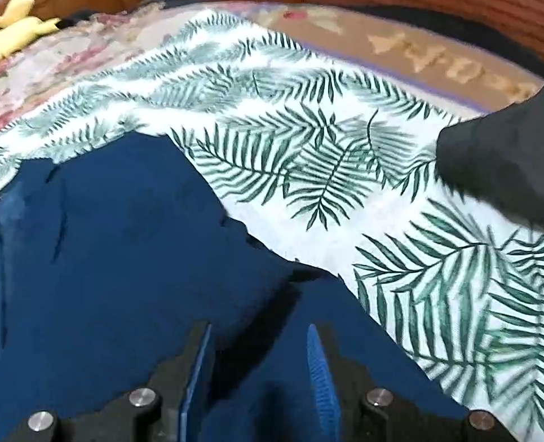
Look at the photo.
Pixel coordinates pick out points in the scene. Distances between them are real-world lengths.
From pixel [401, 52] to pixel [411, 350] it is 40.7 cm.
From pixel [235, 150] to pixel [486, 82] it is 32.1 cm.
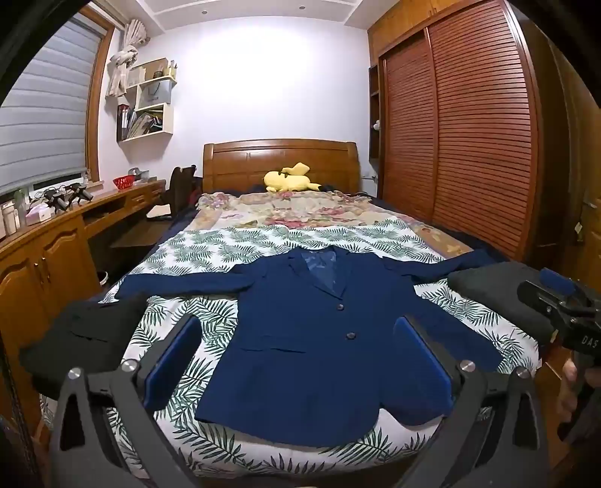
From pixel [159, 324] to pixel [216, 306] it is 15.3 cm.
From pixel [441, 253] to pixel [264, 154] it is 169.5 cm.
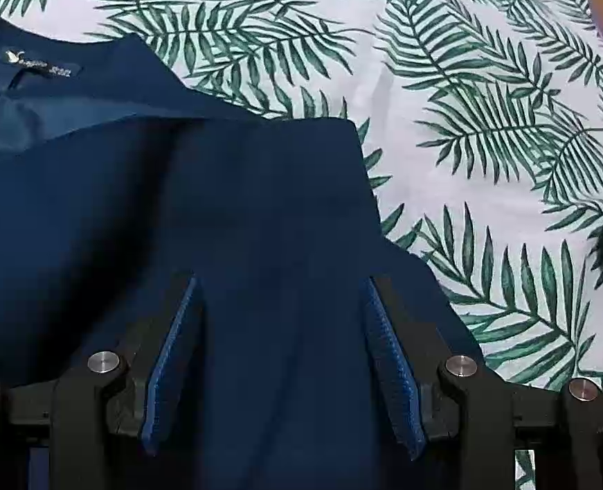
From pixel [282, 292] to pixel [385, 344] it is 3.9 cm.
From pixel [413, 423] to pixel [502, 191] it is 17.6 cm.
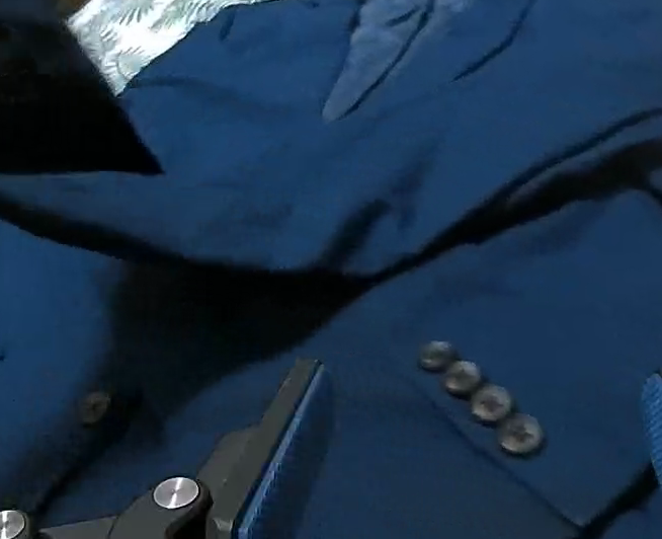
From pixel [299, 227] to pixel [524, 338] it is 11.6 cm.
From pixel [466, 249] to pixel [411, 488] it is 10.5 cm.
